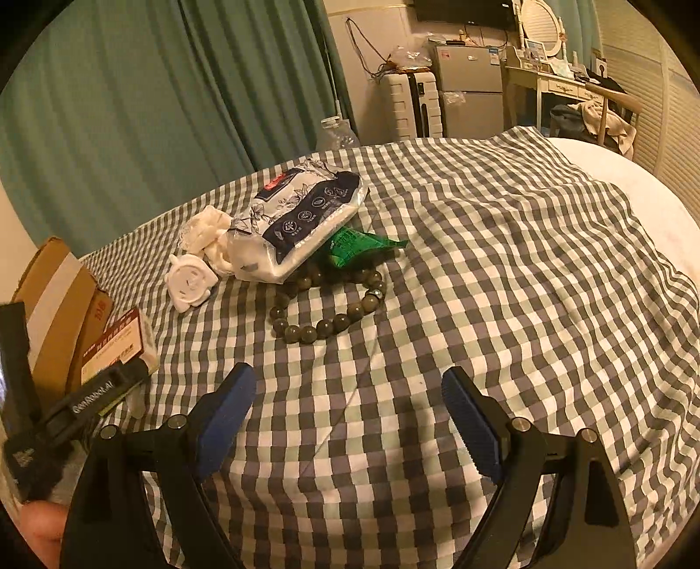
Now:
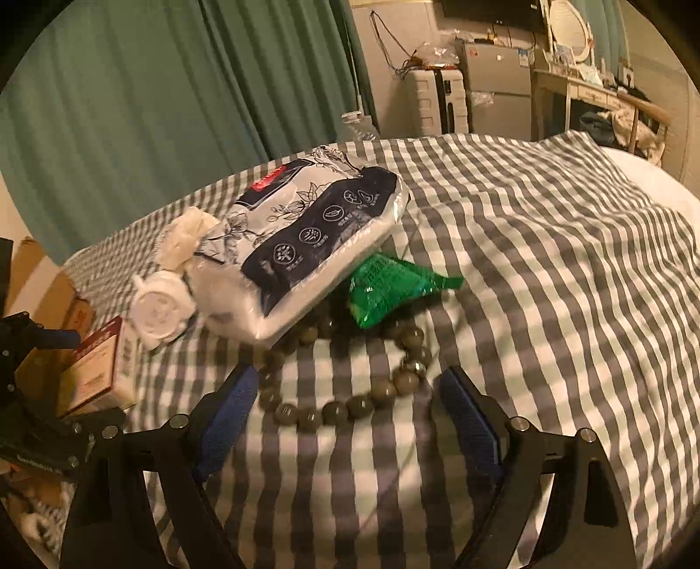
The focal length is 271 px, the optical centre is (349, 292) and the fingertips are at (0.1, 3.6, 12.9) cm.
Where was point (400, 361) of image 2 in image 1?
[366, 292]
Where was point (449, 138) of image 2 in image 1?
[409, 142]
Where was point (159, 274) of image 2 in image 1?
[187, 256]
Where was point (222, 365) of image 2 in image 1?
[242, 314]
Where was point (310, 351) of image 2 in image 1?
[307, 295]
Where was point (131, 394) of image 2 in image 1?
[155, 359]
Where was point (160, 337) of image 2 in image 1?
[191, 301]
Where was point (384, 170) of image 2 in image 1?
[352, 173]
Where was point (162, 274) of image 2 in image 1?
[190, 256]
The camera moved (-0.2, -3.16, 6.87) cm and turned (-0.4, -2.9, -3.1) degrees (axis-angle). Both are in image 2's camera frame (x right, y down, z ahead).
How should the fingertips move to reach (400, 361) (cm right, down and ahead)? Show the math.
Match in image 1: (366, 292)
Lens distortion: small
Without the rotation = (366, 292) rotated by (0.4, 2.9, 3.1) degrees = (380, 291)
Disparity in y = 291 - 361 = -70 px
Pixels from centre = 291 - 292 = -1 px
Depth = (focal length · move down - pixels from centre · move ahead) / disparity = (271 · (-3.16) - (-1) · 6.87) / (-70) = (-856.36 - (-6.87)) / (-70) = -849.49 / (-70) = 12.1 cm
Right of the camera ≈ 2.4 cm
Down from the camera ≈ 3.2 cm
Offset = (right, down, depth) - fingertips = (2.4, 3.2, 12.1) - (0.1, 3.6, 12.9) = (2.3, -0.4, -0.8) cm
Between the fingers? maybe
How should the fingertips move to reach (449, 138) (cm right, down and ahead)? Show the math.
Match in image 1: (409, 142)
Lens distortion: too large to triangulate
Estimated depth ≈ 25.2 cm
Right of the camera ≈ 11.3 cm
Down from the camera ≈ -17.3 cm
Offset = (right, down, depth) - fingertips = (11.3, -17.3, 25.2) - (0.1, 3.6, 12.9) = (11.2, -20.9, 12.3) cm
Between the fingers? no
